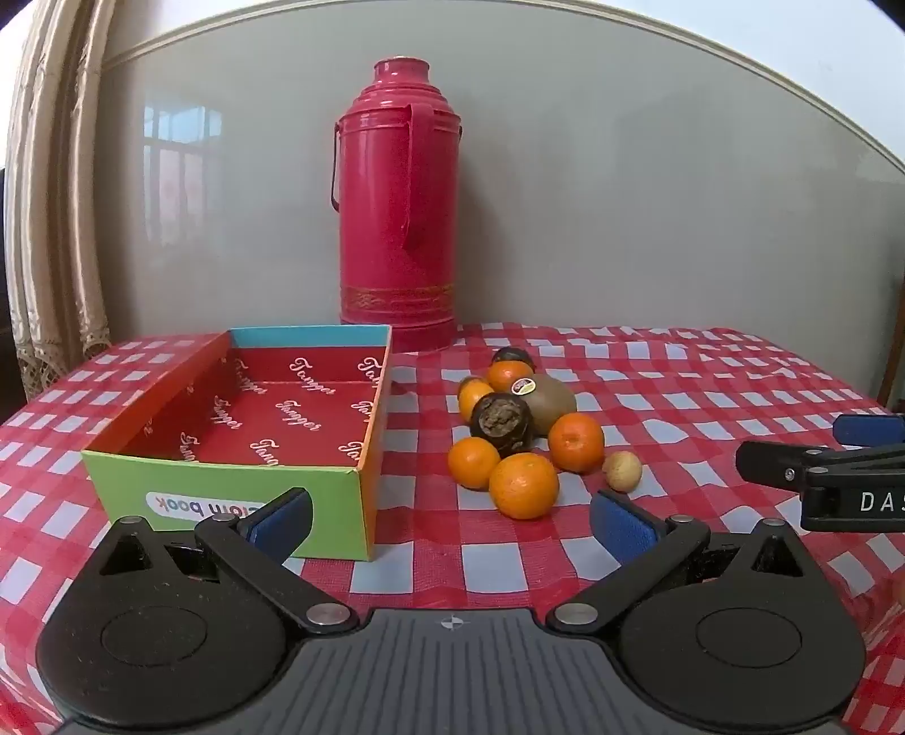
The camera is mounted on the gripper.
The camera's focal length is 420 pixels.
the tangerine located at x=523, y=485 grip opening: 1.5 inches
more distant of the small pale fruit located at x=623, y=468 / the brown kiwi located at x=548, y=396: the brown kiwi
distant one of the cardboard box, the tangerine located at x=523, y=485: the cardboard box
